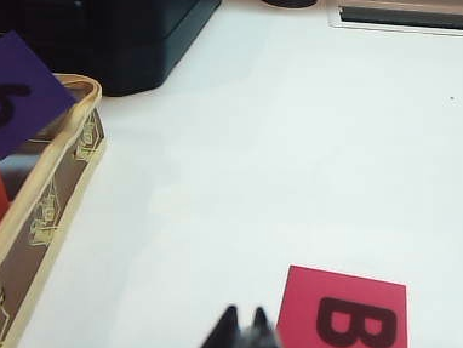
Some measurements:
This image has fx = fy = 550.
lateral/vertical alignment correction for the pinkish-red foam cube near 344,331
2.6 centimetres right and 9.7 centimetres down
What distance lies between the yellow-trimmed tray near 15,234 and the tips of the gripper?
approx. 19.6 centimetres
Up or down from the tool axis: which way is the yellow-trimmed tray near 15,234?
down
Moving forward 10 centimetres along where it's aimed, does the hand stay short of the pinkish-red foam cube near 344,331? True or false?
false
